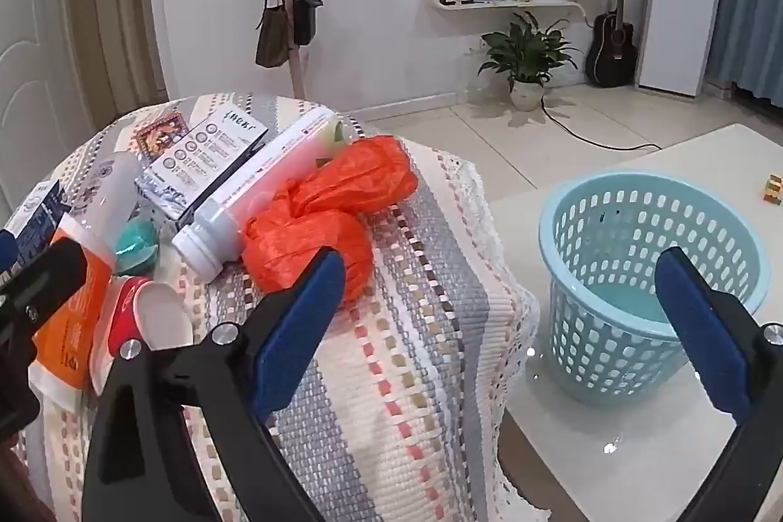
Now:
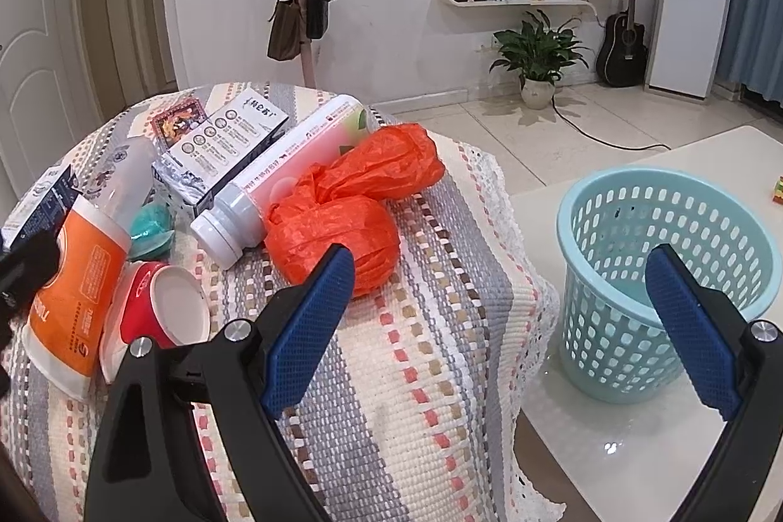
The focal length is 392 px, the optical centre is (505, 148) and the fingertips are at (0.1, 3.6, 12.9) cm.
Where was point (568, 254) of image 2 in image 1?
[549, 262]
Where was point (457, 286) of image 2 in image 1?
[431, 299]
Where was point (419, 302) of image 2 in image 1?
[393, 315]
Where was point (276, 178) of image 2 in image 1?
[253, 192]
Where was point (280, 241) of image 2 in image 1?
[257, 255]
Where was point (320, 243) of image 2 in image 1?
[294, 258]
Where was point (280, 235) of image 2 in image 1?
[257, 250]
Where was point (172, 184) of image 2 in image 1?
[155, 200]
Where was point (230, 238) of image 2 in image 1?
[210, 253]
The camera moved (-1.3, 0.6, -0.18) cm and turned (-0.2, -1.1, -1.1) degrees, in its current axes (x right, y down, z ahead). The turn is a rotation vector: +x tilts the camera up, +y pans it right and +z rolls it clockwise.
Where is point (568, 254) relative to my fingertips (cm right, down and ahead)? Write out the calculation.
In image 1: (549, 262)
Lens distortion: small
With the camera's turn undone = (549, 262) rotated by (0.2, 1.1, 1.1) degrees = (554, 262)
Shift in x = 554 − 568 = -14 px
Pixels from centre = 554 − 505 = 49 px
Depth = (focal length × move right − pixels from centre × move ahead) ÷ shift = (392 × (-1.3) − 49 × (-0.18)) ÷ (-14) = (-509.6 − (-8.82)) ÷ (-14) = -500.78 ÷ (-14) = 35.8 cm
Right of the camera ≈ 6.0 cm
Down from the camera ≈ 10.1 cm
From the fingertips = (right, down, depth) − fingertips = (6.0, 10.1, 35.8) − (0.1, 3.6, 12.9) = (5.9, 6.5, 22.9) cm
Between the fingers? no
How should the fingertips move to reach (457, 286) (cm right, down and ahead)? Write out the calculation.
In image 1: (431, 299)
Lens distortion: too large to triangulate
Estimated depth ≈ 22.4 cm
Right of the camera ≈ -2.9 cm
Down from the camera ≈ 8.3 cm
From the fingertips = (right, down, depth) − fingertips = (-2.9, 8.3, 22.4) − (0.1, 3.6, 12.9) = (-3.0, 4.7, 9.5) cm
Between the fingers? no
